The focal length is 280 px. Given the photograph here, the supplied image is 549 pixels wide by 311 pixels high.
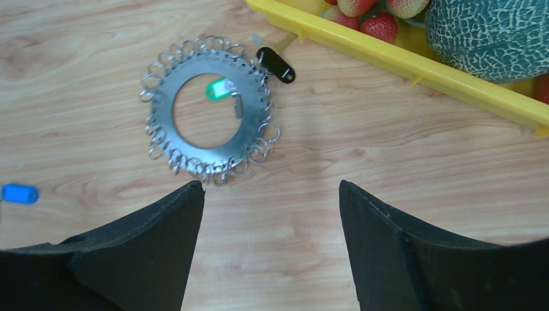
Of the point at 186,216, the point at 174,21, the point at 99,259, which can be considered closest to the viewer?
the point at 99,259

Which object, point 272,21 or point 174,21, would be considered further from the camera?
point 174,21

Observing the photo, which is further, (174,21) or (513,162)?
(174,21)

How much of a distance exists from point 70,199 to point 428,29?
1.408 ft

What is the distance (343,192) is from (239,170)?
191 millimetres

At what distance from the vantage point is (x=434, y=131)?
29.0cm

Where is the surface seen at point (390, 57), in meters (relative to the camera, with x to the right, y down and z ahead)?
(0.102, -0.083, 0.238)

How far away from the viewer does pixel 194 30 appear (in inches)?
12.94

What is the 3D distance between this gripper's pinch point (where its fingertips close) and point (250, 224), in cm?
17.2

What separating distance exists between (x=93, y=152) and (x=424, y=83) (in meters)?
0.385

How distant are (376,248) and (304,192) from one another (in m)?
0.211

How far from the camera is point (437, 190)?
287mm

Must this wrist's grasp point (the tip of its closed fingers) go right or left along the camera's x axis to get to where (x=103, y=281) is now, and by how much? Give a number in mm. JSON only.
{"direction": "left", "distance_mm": 32}

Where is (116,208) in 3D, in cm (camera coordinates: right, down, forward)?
(-18.6, 6.6, 33.0)

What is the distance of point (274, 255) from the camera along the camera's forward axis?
0.998ft

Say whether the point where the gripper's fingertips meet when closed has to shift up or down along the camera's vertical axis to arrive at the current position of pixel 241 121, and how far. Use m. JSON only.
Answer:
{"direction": "up", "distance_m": 0.054}

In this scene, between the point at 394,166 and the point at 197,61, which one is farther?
the point at 197,61

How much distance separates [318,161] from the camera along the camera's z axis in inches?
11.95

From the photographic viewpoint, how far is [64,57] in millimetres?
349

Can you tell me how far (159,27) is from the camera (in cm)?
33.5

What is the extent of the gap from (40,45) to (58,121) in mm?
103

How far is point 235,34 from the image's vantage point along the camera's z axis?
1.057ft

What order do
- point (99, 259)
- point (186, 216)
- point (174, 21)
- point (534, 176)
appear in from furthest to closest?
point (174, 21)
point (534, 176)
point (186, 216)
point (99, 259)

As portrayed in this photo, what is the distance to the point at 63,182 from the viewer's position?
1.116 ft

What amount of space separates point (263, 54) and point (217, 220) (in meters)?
0.191

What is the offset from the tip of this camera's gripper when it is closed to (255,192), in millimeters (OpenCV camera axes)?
(-12, 24, 161)

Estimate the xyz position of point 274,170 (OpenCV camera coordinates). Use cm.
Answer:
(0.3, 1.8, 30.9)
